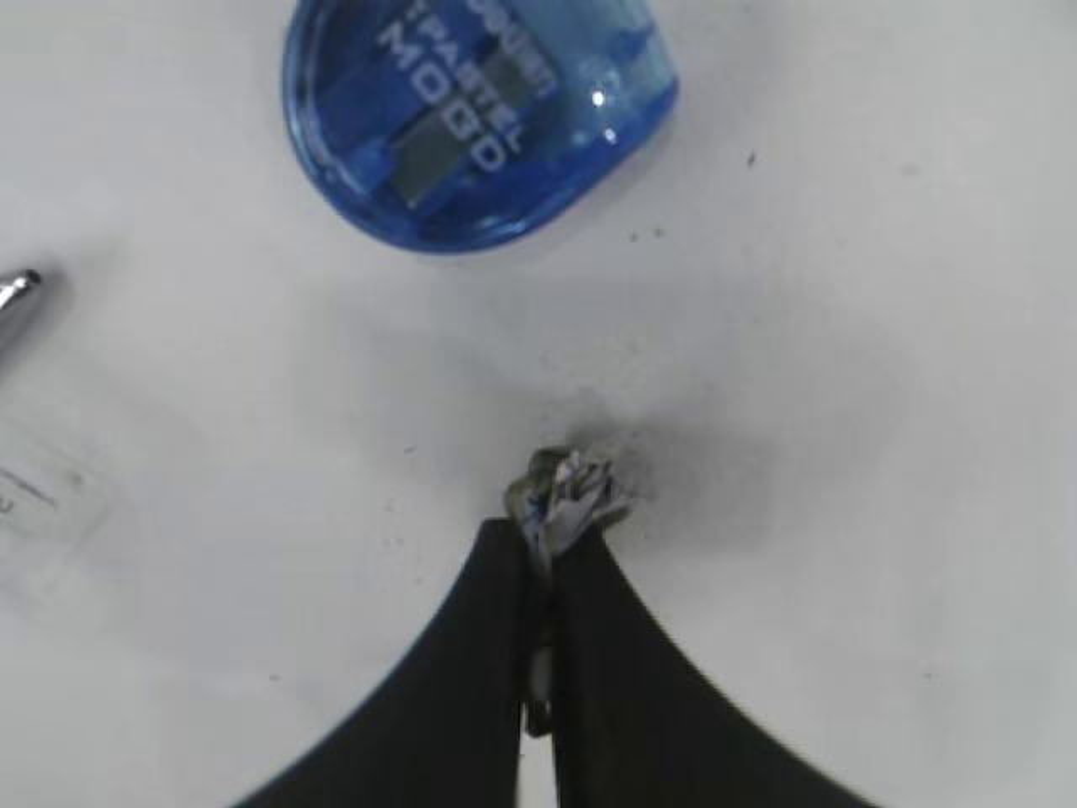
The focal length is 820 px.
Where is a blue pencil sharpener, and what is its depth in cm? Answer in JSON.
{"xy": [480, 120], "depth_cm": 8.7}
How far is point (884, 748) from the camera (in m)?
0.143
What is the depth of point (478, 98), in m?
0.087
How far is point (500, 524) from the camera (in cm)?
11.4
